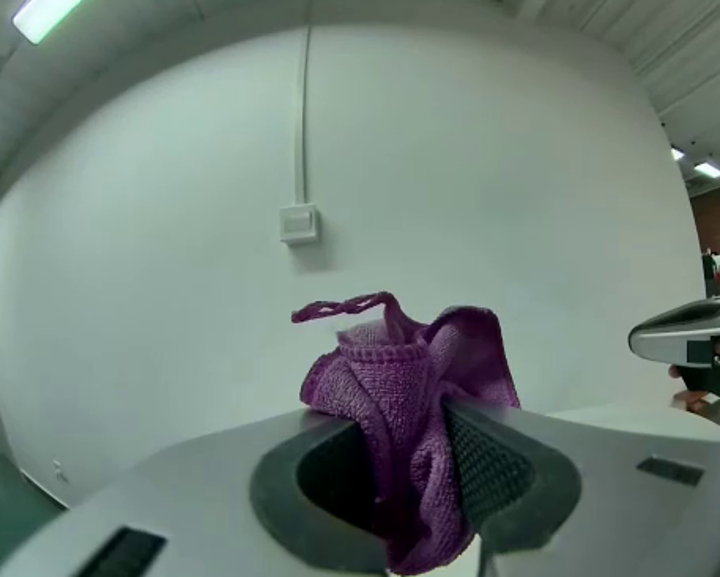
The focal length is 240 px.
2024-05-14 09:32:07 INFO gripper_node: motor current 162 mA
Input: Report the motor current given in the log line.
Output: 162 mA
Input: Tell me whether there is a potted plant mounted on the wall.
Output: No, there is no potted plant on the wall.
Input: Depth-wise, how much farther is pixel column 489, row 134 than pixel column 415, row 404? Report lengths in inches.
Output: 18.8 in
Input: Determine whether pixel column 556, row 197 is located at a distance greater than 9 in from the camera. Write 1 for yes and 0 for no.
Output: 1
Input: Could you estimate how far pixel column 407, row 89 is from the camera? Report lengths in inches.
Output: 23.0 in
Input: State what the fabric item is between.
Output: The purple cloth is between the two dark jaws of the gripper.
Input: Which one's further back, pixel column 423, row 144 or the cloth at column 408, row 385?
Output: pixel column 423, row 144
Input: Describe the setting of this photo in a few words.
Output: Indoors, facing a plain white wall
